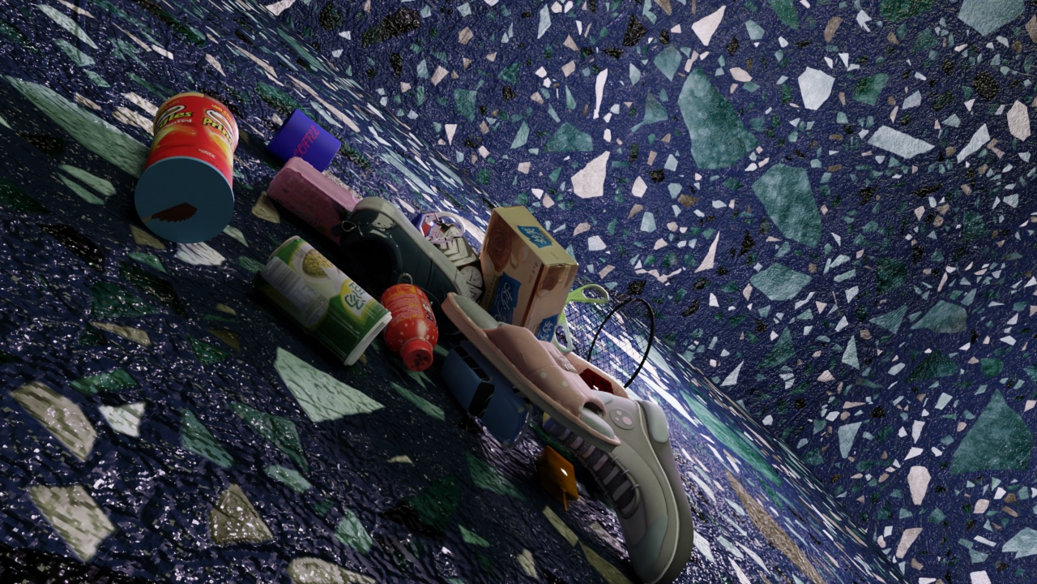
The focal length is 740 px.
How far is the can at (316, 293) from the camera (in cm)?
71.5
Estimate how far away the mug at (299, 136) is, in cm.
117.2
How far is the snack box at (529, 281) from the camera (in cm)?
103.9
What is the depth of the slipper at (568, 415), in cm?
85.1
